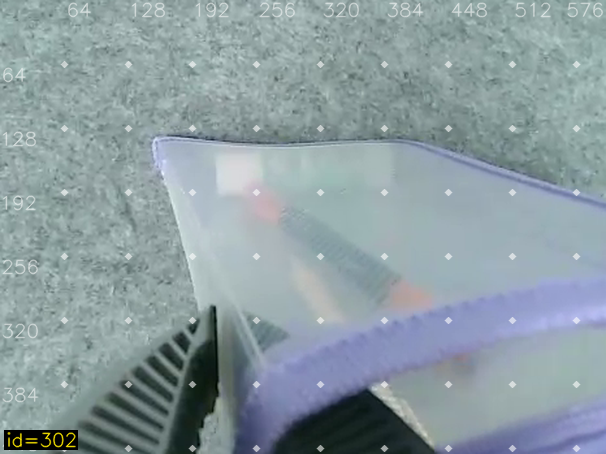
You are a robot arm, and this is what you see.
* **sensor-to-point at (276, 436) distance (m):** 0.093
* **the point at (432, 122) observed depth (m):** 0.314
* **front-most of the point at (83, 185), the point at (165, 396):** point at (165, 396)
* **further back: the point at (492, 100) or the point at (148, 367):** point at (492, 100)
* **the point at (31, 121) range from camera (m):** 0.268
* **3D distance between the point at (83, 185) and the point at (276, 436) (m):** 0.209
